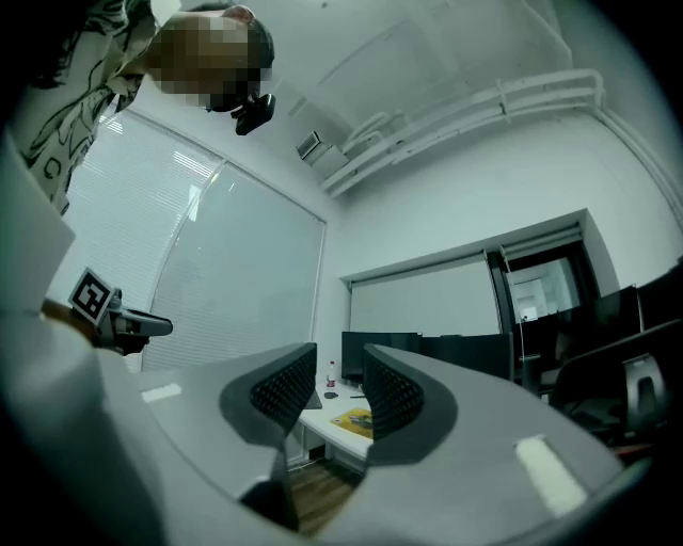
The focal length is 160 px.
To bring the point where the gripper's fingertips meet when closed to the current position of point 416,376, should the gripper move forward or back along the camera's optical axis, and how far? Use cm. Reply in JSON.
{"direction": "back", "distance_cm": 4.3}

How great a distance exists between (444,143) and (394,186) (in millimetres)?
754

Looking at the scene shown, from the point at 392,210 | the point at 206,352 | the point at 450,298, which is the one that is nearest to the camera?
the point at 206,352

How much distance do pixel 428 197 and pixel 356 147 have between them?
1.09 m

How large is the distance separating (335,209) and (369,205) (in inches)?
16.60

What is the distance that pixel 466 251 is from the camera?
1.00 metres

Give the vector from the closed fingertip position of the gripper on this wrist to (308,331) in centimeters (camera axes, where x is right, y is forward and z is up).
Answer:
(-26.9, 121.3, -47.7)

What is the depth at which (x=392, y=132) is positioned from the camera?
56.21 inches

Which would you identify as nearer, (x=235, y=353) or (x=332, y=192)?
(x=235, y=353)

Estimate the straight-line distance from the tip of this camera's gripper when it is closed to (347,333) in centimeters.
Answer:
114.4

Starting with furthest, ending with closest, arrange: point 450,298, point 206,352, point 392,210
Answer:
1. point 392,210
2. point 450,298
3. point 206,352

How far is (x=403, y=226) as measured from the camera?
1.35m

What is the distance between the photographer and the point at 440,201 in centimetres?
117.5

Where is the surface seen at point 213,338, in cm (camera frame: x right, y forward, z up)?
(-78.4, 80.2, -42.8)

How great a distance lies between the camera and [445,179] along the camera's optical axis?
1.19 meters

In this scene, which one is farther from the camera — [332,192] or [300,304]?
[332,192]

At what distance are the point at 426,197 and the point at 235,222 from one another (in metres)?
1.58

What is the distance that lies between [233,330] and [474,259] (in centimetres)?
174.6

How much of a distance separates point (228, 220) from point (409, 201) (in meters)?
1.53

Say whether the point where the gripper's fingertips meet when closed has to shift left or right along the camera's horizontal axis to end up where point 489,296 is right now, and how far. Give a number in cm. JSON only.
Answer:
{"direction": "right", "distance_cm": 100.0}

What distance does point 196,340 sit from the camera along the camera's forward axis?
724mm

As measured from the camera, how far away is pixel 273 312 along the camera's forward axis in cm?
113.6

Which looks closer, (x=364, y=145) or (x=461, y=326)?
(x=461, y=326)

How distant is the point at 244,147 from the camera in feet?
3.78

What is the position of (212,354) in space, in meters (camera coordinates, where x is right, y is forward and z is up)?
(-0.785, 0.769, -0.524)

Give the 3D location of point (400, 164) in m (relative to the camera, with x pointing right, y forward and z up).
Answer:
(0.699, 1.645, 1.230)

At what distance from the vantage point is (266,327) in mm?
1069
